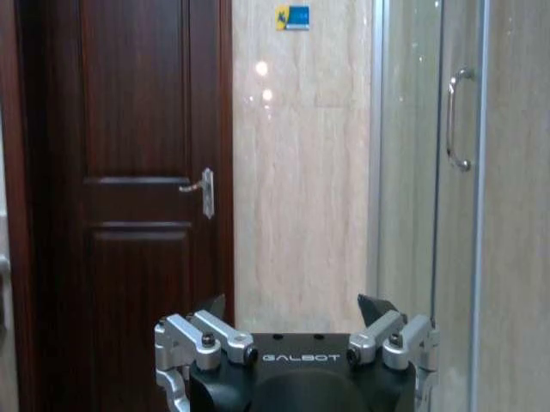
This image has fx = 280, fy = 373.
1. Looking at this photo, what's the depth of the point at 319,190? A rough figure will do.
approximately 1.05 metres
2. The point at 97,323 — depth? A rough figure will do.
approximately 1.15 metres
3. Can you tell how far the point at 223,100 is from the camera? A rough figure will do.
approximately 1.00 metres
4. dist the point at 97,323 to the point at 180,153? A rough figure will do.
approximately 0.64 metres
